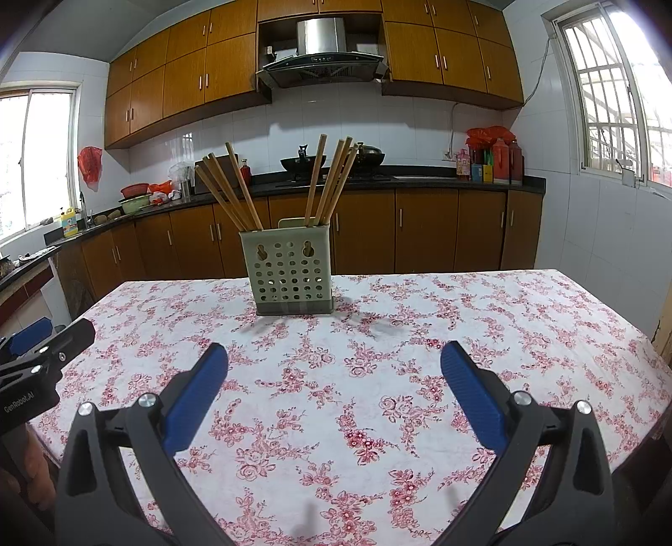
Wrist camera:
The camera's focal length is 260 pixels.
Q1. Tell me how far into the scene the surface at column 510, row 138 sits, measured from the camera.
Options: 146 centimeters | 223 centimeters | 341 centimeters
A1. 146 centimeters

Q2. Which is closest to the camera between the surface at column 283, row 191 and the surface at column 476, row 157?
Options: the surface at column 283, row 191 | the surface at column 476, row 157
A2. the surface at column 283, row 191

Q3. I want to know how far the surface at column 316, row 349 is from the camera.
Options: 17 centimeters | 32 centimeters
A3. 32 centimeters

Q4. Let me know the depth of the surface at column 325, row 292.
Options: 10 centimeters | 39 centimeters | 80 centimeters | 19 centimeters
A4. 39 centimeters

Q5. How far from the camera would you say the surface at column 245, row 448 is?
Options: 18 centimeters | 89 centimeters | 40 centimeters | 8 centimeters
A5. 18 centimeters

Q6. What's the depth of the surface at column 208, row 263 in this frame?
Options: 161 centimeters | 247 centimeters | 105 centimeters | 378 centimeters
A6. 161 centimeters

